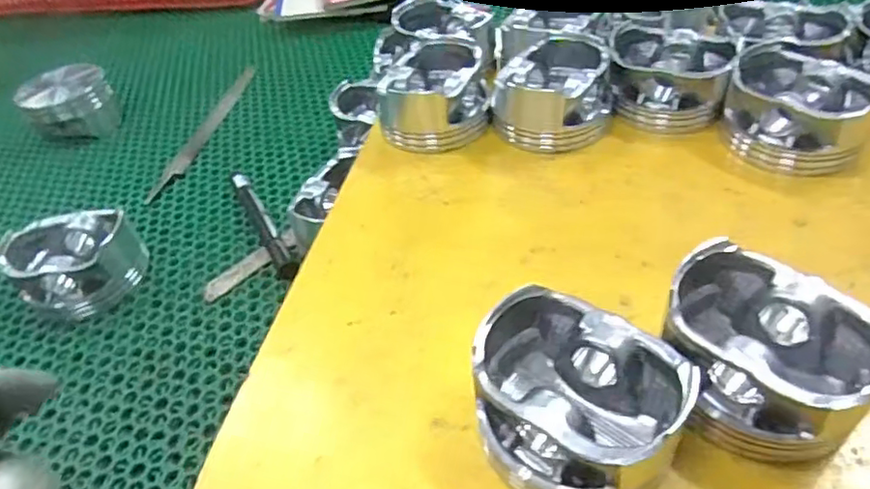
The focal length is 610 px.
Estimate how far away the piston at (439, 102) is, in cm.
46.5
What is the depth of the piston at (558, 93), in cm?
45.4
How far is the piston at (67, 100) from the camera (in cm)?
64.5
